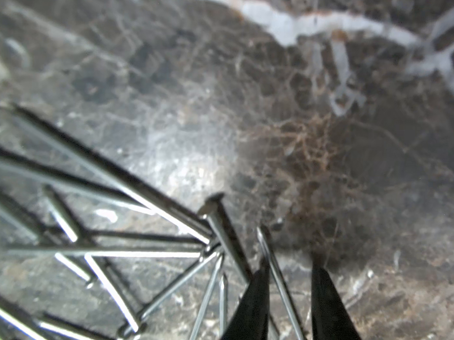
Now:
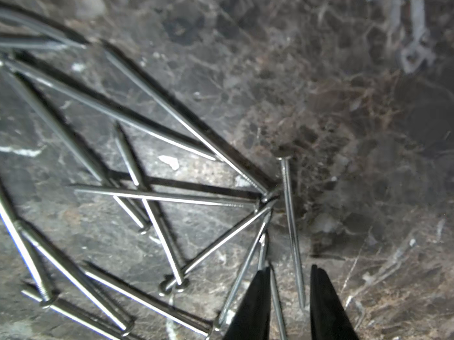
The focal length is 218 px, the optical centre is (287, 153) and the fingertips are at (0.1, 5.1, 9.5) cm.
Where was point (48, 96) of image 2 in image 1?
out of view
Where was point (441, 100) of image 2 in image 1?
[378, 140]
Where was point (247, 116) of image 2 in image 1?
[178, 167]
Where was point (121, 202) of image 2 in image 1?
[62, 257]
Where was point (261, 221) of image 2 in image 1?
[213, 263]
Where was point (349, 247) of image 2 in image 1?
[306, 282]
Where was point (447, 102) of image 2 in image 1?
[385, 141]
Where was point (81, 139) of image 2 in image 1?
[11, 200]
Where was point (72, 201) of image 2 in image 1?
[15, 258]
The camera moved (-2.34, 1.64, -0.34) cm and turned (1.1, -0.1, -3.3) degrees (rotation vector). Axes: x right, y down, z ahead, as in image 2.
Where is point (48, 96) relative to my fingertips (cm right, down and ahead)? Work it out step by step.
Match in image 1: out of view, so can't triangulate
Depth by eye ≈ 7.7 cm
Right of the camera ≈ -8.6 cm
Down from the camera ≈ -1.9 cm
Offset = (right, down, depth) - fingertips = (-8.6, -1.9, 7.7) - (0.1, 5.1, 9.5) = (-8.7, -7.0, -1.8) cm
Between the fingers? no
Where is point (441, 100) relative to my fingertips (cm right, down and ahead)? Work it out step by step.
Match in image 1: (378, 140)
Lens distortion: small
With the camera's turn undone = (378, 140) rotated by (-1.1, 0.1, 3.3) degrees = (379, 149)
Shift in x = 379 - 441 = -62 px
Pixels from centre = 379 - 287 = 92 px
Depth = (focal length × move right - pixels from centre × move ahead) / shift = (218 × (-2.34) - 92 × (-0.34)) / (-62) = (-510.12 - (-31.28)) / (-62) = -478.84 / (-62) = 7.7 cm
Right of the camera ≈ 5.5 cm
Down from the camera ≈ -1.7 cm
Offset = (right, down, depth) - fingertips = (5.5, -1.7, 7.7) - (0.1, 5.1, 9.5) = (5.4, -6.8, -1.8) cm
Between the fingers? no
